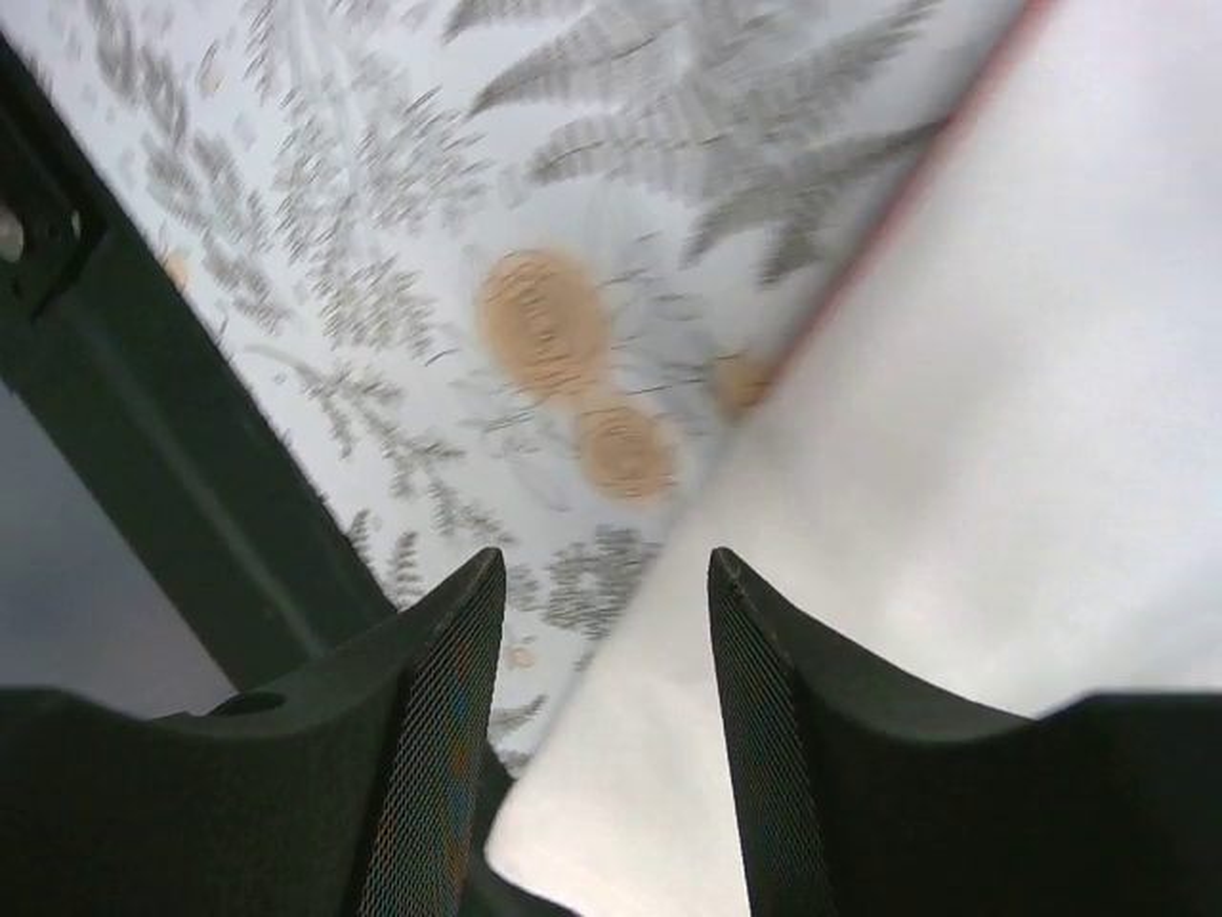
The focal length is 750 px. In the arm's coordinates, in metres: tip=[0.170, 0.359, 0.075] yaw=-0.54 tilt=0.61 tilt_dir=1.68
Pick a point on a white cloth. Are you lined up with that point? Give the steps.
White cloth: at (974, 478)
Where the gripper would land, going straight down: (696, 459)
Error right in the picture ~ 0.068 m
Error up in the picture ~ 0.006 m, ignoring height (the point only appears below the landing spot because of the viewpoint)
Picture right, in the arm's axes = (cos(yaw), sin(yaw)) = (cos(-0.54), sin(-0.54)) = (0.858, -0.514)
Picture up, in the arm's axes = (-sin(yaw), cos(yaw)) = (0.514, 0.858)
Move = error right * picture right + error up * picture up = 0.068 * (0.858, -0.514) + 0.006 * (0.514, 0.858) = (0.061, -0.030) m
New position = tip + move = (0.170, 0.359) + (0.061, -0.030) = (0.231, 0.329) m
Length of the move = sqrt(0.061**2 + (-0.030)**2) = 0.068 m
Lined up (within 0.02 m)? 0.068 >= 0.02, so no
